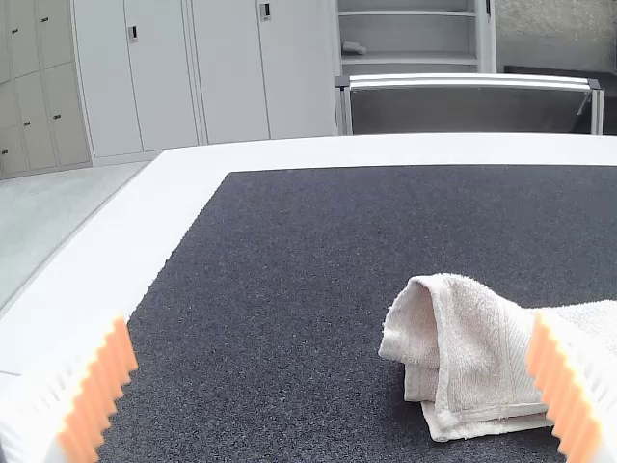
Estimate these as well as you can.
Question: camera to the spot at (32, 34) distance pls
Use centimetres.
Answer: 343.4

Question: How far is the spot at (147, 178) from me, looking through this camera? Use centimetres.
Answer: 94.5

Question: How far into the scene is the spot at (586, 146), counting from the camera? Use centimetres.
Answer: 98.7

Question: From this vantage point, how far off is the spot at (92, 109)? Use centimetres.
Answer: 373.1

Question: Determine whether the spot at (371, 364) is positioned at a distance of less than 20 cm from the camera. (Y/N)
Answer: N.

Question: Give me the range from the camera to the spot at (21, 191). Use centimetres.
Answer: 377.2

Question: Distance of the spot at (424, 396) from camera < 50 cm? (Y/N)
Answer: Y.

